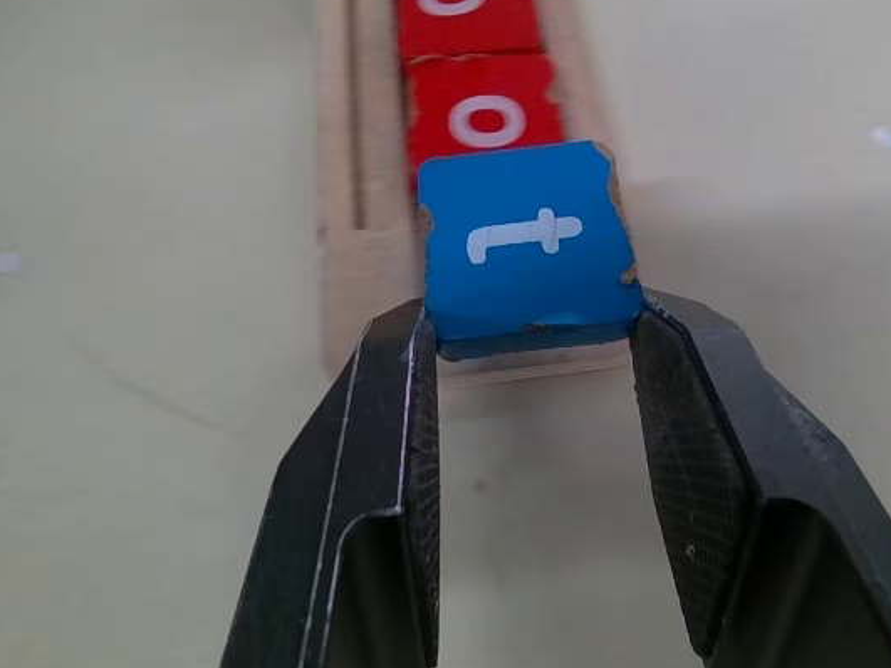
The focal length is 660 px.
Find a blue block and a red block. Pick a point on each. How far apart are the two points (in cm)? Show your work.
Blue block: pixel (529, 245), depth ≈ 9.7 cm
Red block: pixel (457, 5), depth ≈ 14.7 cm
Difference across the image ≈ 5.8 cm
Depth difference = 14.7 - 9.7 = 5.0 cm
Total distance = sqrt(difference across the image^2 + depth difference^2) = sqrt(5.8^2 + 5.0^2) = 7.7 cm
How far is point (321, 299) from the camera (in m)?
0.12
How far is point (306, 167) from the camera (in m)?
0.14
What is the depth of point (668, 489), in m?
0.08
